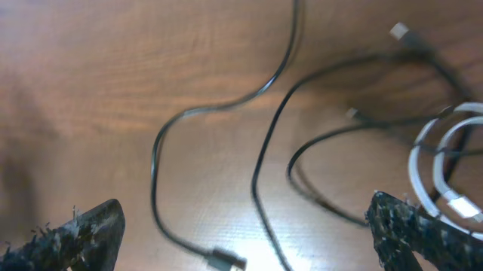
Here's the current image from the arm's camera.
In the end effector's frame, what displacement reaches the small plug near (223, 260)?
17 millimeters to the left, 155 millimeters down, 106 millimeters forward

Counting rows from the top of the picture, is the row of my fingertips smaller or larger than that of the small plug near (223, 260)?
smaller

